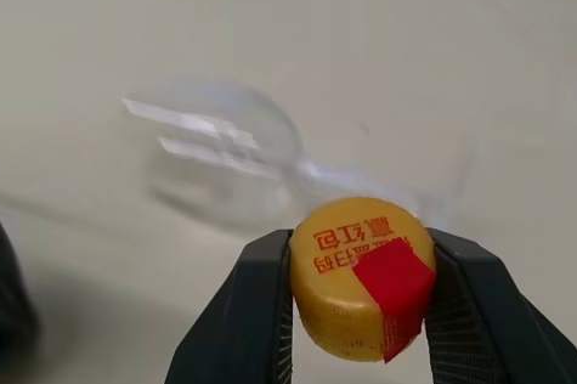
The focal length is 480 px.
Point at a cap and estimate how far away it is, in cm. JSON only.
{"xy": [362, 293], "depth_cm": 7.8}
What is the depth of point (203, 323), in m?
0.068
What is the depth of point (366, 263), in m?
0.082
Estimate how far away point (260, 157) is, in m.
0.236
